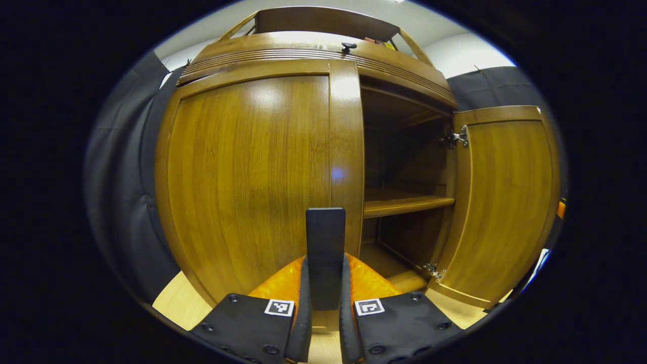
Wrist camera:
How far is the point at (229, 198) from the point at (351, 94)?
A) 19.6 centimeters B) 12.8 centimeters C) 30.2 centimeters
A)
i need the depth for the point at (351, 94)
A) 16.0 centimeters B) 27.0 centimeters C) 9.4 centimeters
A)
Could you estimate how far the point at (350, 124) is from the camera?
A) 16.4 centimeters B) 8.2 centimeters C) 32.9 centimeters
A)
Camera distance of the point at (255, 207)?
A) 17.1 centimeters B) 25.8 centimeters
A)
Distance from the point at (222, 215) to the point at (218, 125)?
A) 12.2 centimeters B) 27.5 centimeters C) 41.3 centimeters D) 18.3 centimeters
A)
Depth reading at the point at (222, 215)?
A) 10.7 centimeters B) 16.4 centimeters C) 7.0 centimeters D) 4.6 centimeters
B)
